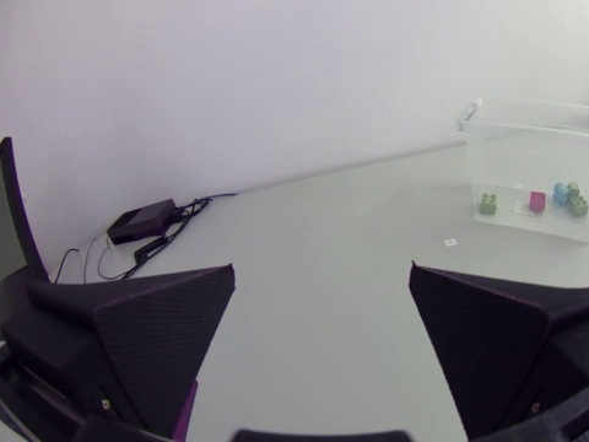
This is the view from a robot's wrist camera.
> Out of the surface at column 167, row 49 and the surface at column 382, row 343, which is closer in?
the surface at column 382, row 343
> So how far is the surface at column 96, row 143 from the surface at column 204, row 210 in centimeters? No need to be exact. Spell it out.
fifty centimetres
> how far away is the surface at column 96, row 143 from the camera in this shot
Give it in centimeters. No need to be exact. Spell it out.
seventy-seven centimetres
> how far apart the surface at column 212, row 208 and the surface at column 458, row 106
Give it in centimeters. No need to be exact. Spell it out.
seventy-five centimetres
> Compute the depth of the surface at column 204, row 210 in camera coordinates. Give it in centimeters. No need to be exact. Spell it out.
seventy-eight centimetres
